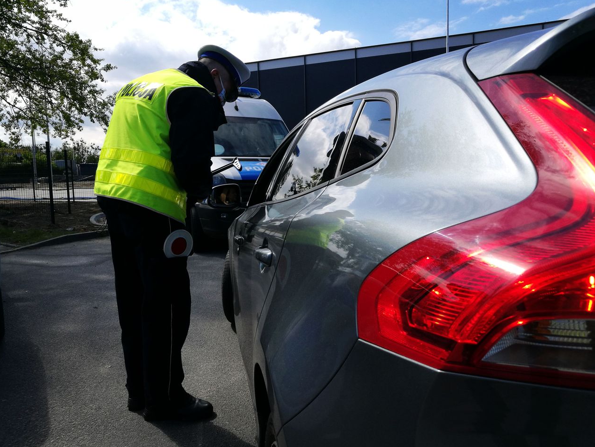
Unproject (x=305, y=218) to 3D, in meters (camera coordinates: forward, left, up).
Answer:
(1.65, -0.02, 0.02)

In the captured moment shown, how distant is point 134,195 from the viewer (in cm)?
257

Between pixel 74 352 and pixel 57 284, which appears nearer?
pixel 74 352

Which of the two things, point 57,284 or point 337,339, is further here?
point 57,284

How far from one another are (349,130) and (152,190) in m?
1.15

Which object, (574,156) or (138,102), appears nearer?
(574,156)

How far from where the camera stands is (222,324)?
456 centimetres

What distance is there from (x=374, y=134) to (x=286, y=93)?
89.1 feet

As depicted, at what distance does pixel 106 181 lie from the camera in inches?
106

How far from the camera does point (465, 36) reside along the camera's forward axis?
80.2 ft

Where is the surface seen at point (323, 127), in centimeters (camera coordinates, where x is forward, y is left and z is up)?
(230, -12, 43)

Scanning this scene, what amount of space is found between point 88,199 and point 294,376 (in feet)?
61.9

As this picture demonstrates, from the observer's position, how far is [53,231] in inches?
410

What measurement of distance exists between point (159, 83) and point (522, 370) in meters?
2.29

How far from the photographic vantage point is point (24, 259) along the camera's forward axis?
781 centimetres

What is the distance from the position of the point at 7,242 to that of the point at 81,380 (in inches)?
271

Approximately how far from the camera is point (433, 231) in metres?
1.04

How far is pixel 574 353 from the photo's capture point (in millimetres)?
852

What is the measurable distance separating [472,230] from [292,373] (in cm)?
63

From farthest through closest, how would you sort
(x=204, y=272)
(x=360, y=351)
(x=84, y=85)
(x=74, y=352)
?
1. (x=84, y=85)
2. (x=204, y=272)
3. (x=74, y=352)
4. (x=360, y=351)

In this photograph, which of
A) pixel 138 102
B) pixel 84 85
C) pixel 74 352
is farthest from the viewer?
pixel 84 85

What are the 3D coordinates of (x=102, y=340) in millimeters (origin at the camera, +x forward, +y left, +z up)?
(4135, 1572, -943)

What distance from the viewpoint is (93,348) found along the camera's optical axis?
3.97 metres
